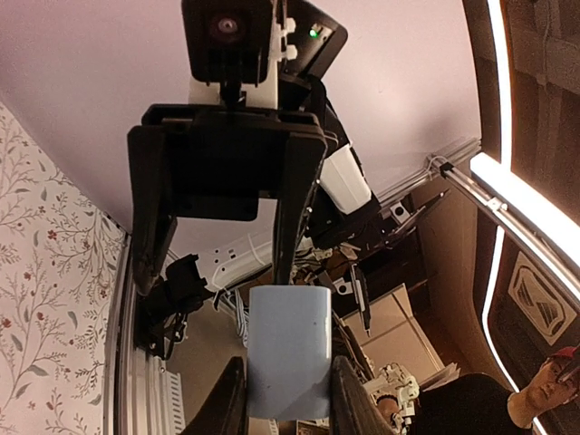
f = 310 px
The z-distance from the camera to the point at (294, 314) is 8.9 cm.
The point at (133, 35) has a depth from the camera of 44.3 cm.
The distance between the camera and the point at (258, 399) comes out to 7.8 cm.
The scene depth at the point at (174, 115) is 16.0 cm.
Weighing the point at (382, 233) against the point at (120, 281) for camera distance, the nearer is the point at (120, 281).
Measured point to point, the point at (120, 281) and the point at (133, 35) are 44.8 cm apart.
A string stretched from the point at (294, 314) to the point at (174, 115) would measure 12.8 cm.
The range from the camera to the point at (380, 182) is 79.0 cm.
